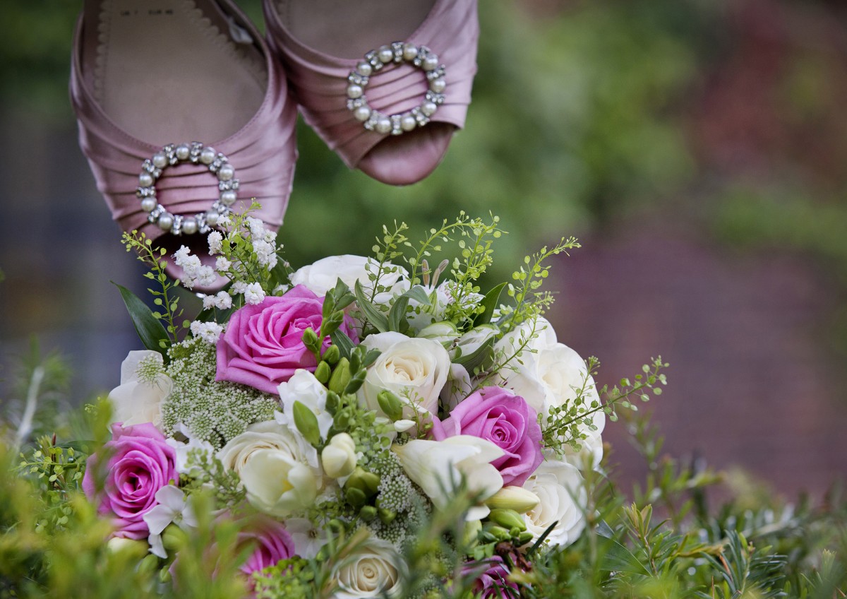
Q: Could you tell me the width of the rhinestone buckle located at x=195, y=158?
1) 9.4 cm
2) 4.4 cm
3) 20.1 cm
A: 2) 4.4 cm
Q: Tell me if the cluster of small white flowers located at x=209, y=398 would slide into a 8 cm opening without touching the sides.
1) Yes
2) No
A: 1) Yes
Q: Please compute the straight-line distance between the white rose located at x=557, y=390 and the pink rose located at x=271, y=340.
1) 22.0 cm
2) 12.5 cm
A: 2) 12.5 cm
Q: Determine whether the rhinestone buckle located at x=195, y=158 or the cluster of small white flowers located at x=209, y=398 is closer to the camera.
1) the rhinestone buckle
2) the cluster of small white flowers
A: 2) the cluster of small white flowers
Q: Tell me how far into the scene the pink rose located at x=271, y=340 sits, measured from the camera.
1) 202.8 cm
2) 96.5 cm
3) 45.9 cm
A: 3) 45.9 cm
